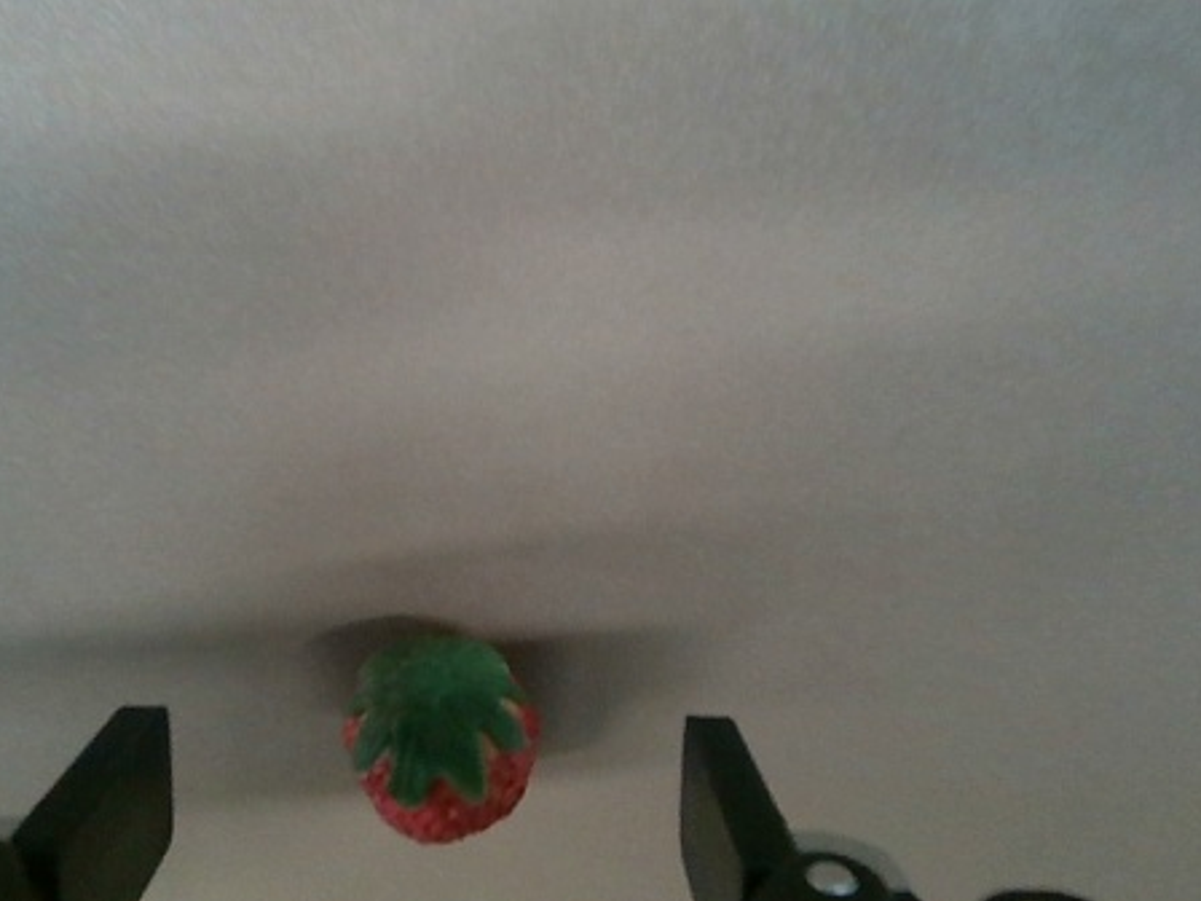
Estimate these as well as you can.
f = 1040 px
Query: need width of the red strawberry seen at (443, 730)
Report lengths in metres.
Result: 0.028 m.
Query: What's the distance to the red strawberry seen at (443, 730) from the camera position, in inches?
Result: 6.1 in.
